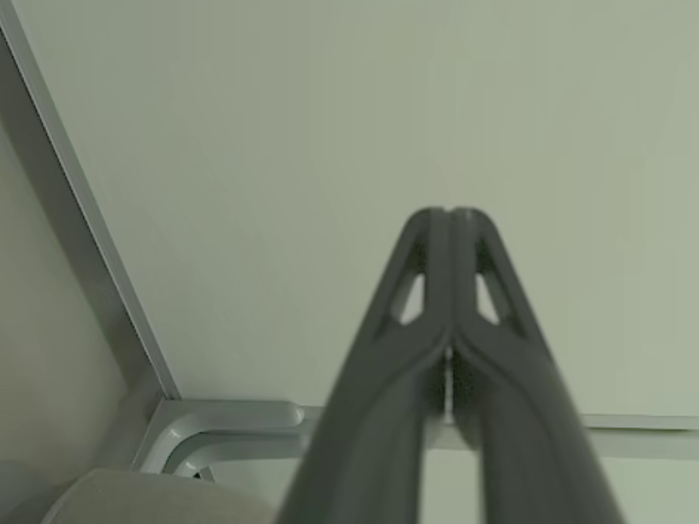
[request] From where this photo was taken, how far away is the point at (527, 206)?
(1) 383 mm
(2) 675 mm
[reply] (2)
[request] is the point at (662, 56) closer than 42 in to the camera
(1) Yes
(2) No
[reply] (1)
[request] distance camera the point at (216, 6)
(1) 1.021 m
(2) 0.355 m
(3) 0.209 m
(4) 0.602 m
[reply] (4)
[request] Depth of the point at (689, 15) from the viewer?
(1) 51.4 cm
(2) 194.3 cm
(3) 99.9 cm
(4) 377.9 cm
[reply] (1)
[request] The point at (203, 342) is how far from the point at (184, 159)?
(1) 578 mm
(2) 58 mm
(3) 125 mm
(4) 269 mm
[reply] (4)
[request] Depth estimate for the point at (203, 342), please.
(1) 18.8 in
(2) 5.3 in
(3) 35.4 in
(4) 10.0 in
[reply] (3)
